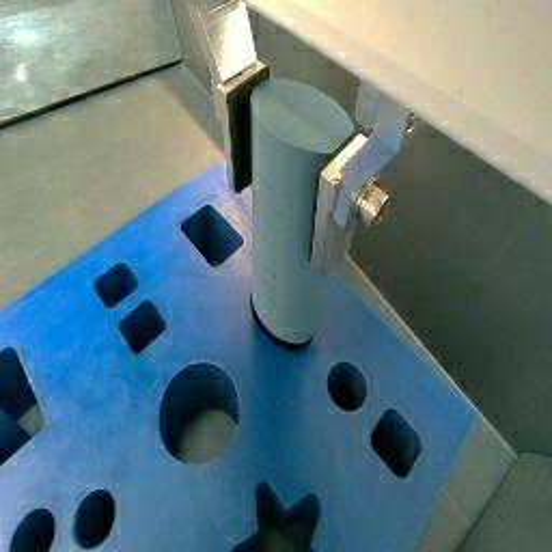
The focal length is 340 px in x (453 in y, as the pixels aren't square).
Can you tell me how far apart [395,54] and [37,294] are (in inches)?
9.04

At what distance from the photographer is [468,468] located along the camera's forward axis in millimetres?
220

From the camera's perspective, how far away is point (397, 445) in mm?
194

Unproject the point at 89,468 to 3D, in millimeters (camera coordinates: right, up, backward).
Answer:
(-89, -72, -165)

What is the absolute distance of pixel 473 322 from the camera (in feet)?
0.76

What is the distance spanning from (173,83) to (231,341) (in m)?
0.34

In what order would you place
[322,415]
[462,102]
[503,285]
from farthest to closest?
[503,285] > [322,415] > [462,102]

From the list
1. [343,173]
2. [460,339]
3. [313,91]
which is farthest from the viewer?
[460,339]

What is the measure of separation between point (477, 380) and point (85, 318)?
0.27 metres

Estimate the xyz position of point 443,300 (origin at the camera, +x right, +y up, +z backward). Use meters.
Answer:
(0.128, -0.014, -0.247)

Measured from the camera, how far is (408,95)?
72 mm

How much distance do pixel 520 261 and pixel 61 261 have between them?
0.34m

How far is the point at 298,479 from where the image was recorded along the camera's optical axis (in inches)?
6.57

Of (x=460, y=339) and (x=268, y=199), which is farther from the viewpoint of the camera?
(x=460, y=339)

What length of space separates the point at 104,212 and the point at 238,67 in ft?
0.79

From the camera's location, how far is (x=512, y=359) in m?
0.22

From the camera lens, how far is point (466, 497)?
0.693 feet

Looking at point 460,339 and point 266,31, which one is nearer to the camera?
point 460,339

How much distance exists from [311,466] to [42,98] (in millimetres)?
430

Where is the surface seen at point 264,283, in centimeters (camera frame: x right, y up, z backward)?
(-0.3, -0.3, -17.0)

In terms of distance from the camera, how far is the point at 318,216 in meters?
0.12

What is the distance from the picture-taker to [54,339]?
198mm
